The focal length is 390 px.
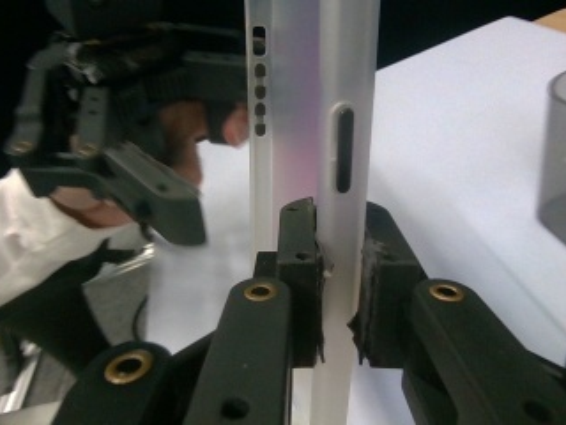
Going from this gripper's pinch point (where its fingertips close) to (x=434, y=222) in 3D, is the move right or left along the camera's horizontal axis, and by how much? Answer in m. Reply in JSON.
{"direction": "right", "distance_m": 0.105}

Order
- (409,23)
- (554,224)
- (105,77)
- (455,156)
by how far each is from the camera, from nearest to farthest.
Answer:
(105,77) < (554,224) < (455,156) < (409,23)

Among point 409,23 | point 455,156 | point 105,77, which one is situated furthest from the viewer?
point 409,23

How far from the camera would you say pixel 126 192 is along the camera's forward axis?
0.14 meters

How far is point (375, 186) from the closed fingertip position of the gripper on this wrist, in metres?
0.24

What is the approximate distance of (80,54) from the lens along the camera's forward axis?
17.4cm

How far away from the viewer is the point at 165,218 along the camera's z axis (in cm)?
12.1

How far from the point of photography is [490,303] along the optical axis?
0.23 m

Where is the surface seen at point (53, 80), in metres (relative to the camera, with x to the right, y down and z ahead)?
(-0.102, -0.059, 0.173)

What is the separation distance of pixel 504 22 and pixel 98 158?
54.7cm

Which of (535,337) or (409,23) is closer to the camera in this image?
(535,337)

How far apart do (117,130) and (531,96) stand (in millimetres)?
375

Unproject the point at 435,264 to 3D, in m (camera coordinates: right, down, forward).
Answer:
(0.107, 0.036, 0.265)

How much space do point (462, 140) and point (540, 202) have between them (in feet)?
0.38

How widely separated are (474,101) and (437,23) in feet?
1.05

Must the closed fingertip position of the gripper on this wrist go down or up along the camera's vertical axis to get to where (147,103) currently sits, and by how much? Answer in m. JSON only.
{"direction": "up", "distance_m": 0.059}

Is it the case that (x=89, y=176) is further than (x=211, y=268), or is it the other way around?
(x=211, y=268)

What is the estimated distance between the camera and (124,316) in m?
1.13

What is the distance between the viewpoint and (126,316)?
112.8cm

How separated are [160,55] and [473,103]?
32.4 centimetres

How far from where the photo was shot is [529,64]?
40.1 cm

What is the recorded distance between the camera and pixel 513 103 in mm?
363

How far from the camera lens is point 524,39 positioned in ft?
1.44

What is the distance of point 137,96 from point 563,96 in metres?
0.23

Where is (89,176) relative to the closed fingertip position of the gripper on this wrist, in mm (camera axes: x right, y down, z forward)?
(-84, -20, 33)

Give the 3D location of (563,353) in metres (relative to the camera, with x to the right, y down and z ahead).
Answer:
(0.150, 0.075, 0.200)

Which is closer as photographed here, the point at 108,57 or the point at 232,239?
the point at 108,57
